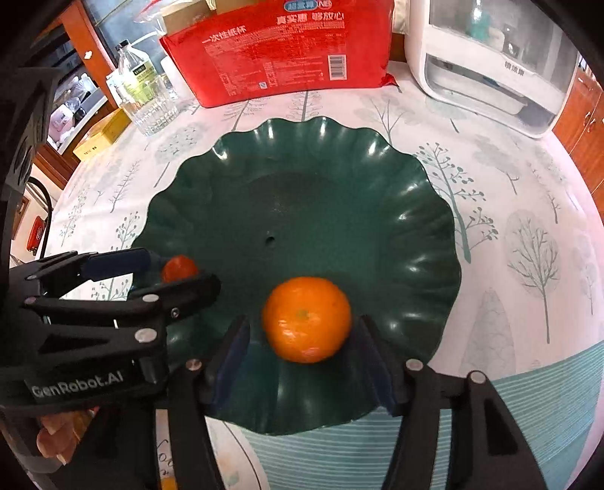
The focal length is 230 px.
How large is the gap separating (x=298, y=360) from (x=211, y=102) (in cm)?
34.9

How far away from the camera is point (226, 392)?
7.4 cm

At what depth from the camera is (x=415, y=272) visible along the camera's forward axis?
0.421ft

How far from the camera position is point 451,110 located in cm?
21.2

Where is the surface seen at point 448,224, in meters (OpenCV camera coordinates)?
(0.094, -0.022, 0.126)

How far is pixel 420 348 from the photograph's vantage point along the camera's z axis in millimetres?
103

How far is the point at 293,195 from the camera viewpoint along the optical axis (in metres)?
0.172

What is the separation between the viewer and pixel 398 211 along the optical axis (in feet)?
0.483

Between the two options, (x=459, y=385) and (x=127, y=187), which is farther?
(x=127, y=187)

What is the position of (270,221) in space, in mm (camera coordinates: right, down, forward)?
(-24, -28, 166)

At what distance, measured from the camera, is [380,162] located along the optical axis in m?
0.159

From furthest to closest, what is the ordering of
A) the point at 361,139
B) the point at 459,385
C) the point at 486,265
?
the point at 361,139
the point at 486,265
the point at 459,385

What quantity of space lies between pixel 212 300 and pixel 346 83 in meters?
0.305

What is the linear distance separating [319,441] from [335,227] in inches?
5.70

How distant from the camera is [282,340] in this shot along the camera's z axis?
106mm

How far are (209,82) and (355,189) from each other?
25.7 cm

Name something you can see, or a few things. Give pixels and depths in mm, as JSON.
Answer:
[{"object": "bigger orange", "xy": [307, 319], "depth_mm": 104}]

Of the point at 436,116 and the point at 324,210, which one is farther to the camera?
the point at 436,116
